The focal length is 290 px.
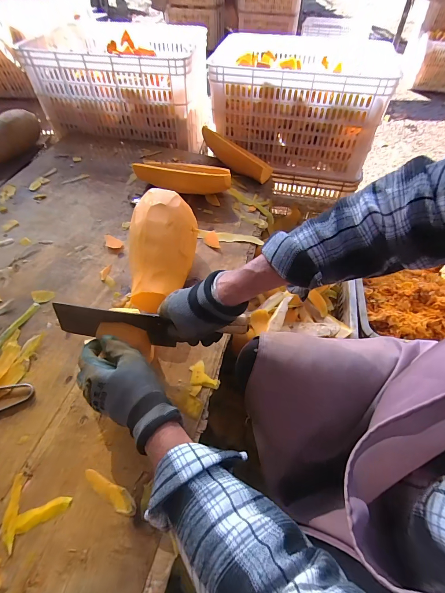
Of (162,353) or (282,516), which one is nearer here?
(282,516)

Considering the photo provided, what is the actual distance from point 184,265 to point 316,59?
1091 mm

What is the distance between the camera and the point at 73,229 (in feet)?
2.210

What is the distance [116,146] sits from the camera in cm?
89.7

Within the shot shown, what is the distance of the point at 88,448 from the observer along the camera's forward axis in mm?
400

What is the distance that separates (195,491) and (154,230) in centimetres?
38.9

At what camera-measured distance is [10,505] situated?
0.357 m

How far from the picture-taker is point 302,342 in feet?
1.324

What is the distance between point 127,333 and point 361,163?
0.857 m

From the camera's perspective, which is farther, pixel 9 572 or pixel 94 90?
pixel 94 90

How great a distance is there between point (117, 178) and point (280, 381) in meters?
0.712

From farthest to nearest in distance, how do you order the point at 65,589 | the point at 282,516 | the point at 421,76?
1. the point at 421,76
2. the point at 65,589
3. the point at 282,516

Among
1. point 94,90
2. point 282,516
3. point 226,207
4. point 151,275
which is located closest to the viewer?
point 282,516

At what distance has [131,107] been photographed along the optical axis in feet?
2.868

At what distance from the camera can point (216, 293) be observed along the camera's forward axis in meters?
0.333

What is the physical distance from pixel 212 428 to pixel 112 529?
1.076 feet

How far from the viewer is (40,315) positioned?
53.6cm

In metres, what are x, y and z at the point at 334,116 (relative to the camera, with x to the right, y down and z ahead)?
(0.302, -0.485, 0.781)

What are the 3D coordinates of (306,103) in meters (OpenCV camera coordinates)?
(0.230, -0.524, 0.787)

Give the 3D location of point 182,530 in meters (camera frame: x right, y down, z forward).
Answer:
(-0.034, 0.202, 0.250)

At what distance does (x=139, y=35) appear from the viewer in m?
0.957

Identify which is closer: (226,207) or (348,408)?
(348,408)

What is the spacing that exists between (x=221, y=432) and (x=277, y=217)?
0.621m
